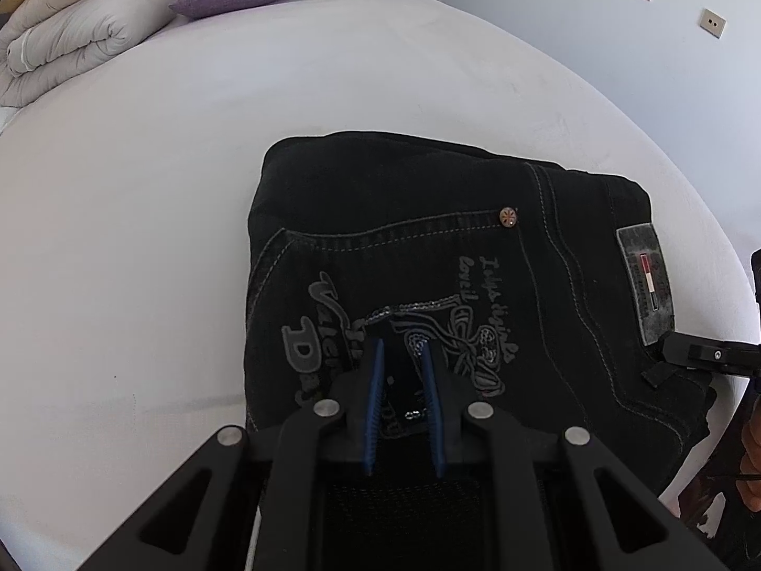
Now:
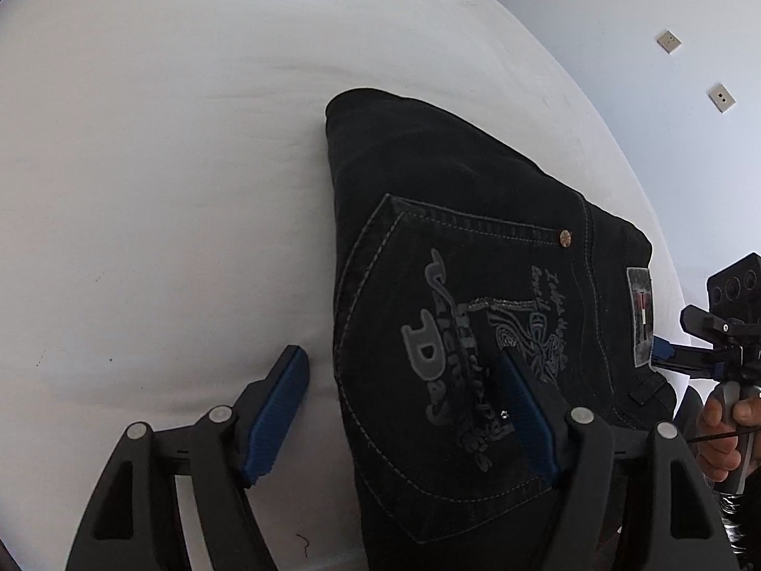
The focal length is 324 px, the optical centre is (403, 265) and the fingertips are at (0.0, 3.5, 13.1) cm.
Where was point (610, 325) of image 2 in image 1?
[600, 299]
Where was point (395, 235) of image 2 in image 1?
[283, 262]
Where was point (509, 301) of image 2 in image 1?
[423, 303]
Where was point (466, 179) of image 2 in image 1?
[368, 195]
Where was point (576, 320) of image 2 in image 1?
[532, 302]
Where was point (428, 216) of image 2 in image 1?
[319, 245]
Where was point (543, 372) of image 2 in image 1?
[475, 369]
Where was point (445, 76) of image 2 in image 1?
[387, 100]
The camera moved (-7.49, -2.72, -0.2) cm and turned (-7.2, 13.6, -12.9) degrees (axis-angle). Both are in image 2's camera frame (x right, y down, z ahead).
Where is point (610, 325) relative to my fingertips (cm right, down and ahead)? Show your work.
Match in image 1: (600, 299)
Lens distortion: too large to triangulate
Depth: about 17.6 cm
Right of the camera: about 13.4 cm
Down from the camera: about 3.9 cm
Offset = (right, down, depth) - fingertips = (13.4, 3.9, 17.6) - (0.0, 3.5, 13.1) = (13.4, 0.4, 4.5) cm
Between the fingers? no
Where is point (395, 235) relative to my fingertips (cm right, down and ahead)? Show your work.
Match in image 1: (283, 262)
Lens distortion: small
Without the rotation = (283, 262) rotated by (7.2, -13.6, 12.9) degrees = (192, 178)
Disparity in x = 192 - 395 = -203 px
Pixels from centre = 192 - 403 = -211 px
Depth = (focal length * move right - pixels from centre * move ahead) / disparity = (324 * (-7.49) - (-211) * (-0.2)) / (-203) = (-2426.76 - 42.2) / (-203) = -2468.96 / (-203) = 12.2 cm
Right of the camera = (x - centre x) * depth / focal length = (395 - 403) * 12.2 / 324 = -0.3 cm
Down from the camera = (y - centre y) * depth / focal length = (235 - 265) * 12.2 / 324 = -1.1 cm
Offset = (right, down, depth) - fingertips = (-0.3, -1.1, 12.2) - (0.0, 3.5, 13.1) = (-0.3, -4.6, -0.9) cm
Between the fingers? no
